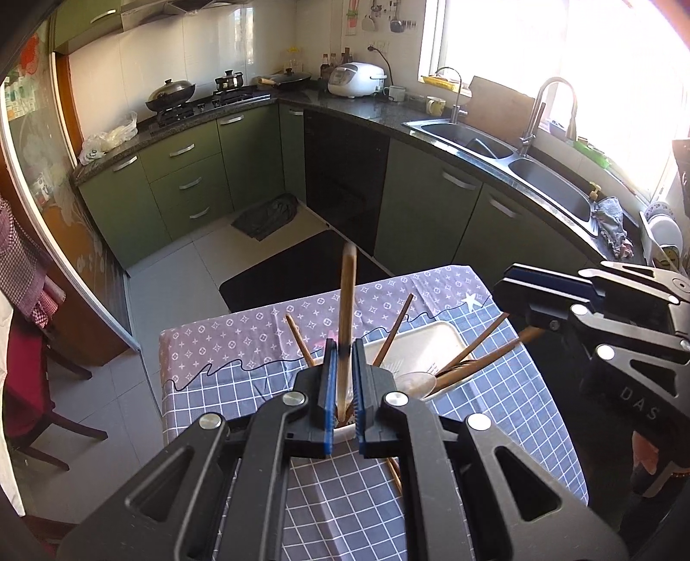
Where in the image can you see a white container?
(345, 431)

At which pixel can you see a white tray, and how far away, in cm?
(436, 340), 23.5 cm

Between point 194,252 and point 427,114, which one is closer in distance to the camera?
point 427,114

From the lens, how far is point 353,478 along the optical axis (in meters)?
0.266

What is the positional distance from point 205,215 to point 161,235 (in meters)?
0.320

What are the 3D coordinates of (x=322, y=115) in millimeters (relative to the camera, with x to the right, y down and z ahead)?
(-95, -806, 1092)

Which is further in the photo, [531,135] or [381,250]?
[381,250]

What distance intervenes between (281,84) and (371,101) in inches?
24.73

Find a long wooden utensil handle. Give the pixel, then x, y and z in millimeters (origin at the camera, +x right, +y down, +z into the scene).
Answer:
[347, 302], at (2, 8, 107)

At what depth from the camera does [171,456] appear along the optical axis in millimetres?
49

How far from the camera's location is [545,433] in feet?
0.922

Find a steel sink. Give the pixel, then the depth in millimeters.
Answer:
[495, 146], 895 millimeters

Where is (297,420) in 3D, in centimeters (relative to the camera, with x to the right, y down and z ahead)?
(-1.4, 4.3, 7.4)

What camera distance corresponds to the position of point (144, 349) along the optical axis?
106.5 cm

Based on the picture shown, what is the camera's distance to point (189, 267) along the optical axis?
4.717ft

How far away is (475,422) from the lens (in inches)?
2.58

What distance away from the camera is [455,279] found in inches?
19.12

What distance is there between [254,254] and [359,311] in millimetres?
1243

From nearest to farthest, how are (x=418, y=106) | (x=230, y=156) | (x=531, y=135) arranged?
(x=531, y=135), (x=418, y=106), (x=230, y=156)

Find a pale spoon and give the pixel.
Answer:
(413,381)

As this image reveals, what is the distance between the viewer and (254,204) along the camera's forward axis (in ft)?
5.819

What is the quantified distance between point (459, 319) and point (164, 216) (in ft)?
5.327
